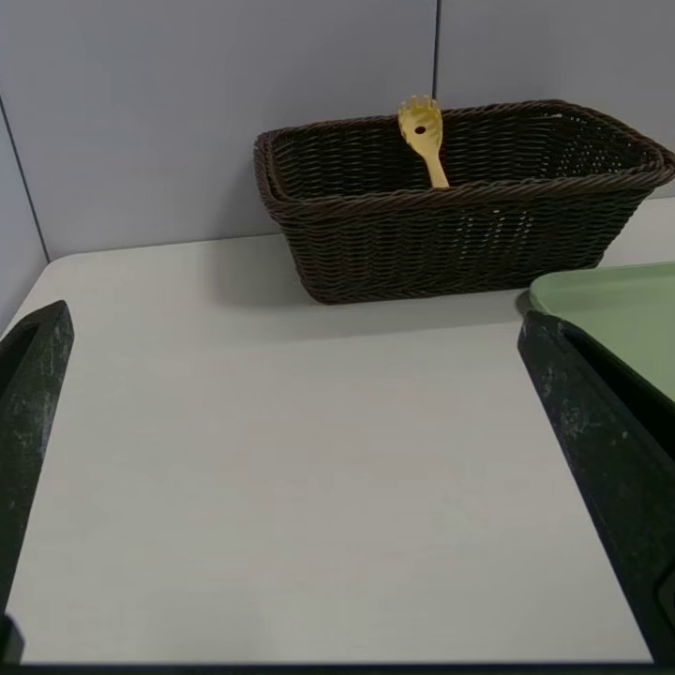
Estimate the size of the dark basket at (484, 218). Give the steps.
Real size ≈ 26.7 cm
Opposite edges: (275, 219), (670, 179)
Size in pixels = sqrt((670 - 275)^2 + (219 - 179)^2) = 397 px
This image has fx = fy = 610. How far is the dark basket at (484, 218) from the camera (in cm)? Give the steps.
Distance = focal length * real size / size in pixels = 610 * 26.7 / 397 = 41.0 cm
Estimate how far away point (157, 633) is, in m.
0.27
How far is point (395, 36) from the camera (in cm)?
53.2
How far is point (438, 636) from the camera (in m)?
0.25
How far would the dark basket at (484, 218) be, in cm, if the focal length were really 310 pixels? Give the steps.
Distance = focal length * real size / size in pixels = 310 * 26.7 / 397 = 20.8 cm
